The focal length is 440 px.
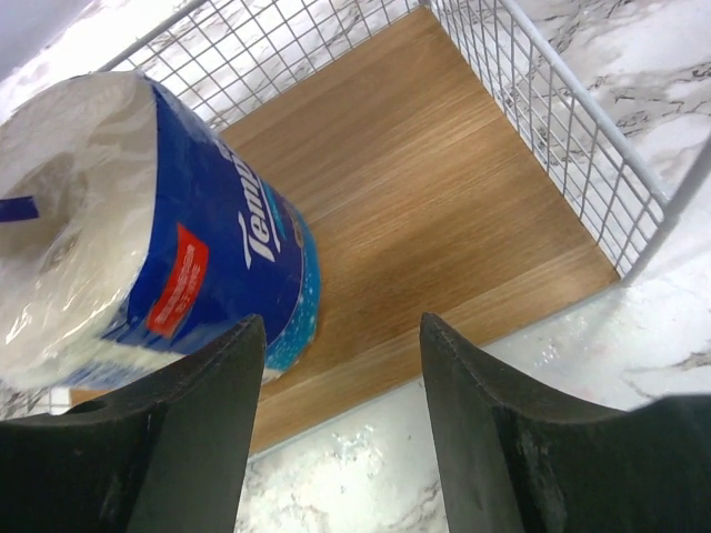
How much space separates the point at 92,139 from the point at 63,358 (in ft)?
0.224

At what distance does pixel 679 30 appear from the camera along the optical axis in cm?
20.9

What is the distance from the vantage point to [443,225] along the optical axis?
0.682 ft

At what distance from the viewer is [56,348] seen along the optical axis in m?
0.116

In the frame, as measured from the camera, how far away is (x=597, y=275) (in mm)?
178

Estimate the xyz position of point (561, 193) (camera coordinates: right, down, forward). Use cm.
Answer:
(9.0, -3.3, 19.3)

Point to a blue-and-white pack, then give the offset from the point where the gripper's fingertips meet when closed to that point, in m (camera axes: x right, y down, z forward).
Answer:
[201,254], offset (-0.042, -0.024, -0.016)

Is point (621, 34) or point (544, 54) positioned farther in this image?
point (621, 34)

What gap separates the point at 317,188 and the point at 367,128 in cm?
4.3

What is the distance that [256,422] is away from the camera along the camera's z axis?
0.693 feet

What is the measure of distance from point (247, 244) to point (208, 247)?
22 millimetres

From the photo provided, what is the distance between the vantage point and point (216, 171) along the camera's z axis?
0.489ft

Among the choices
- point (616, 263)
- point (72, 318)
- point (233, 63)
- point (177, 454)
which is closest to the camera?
point (177, 454)

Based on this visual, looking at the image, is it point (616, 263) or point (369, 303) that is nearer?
point (616, 263)

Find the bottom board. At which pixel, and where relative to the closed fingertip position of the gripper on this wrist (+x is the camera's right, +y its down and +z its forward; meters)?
(444, 200), offset (0.048, -0.053, 0.062)

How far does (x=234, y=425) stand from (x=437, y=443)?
0.177 feet

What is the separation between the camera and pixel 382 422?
20.4 centimetres

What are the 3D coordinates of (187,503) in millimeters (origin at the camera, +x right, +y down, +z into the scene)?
(-33, 45, 82)

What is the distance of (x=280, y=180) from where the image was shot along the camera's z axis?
9.89 inches
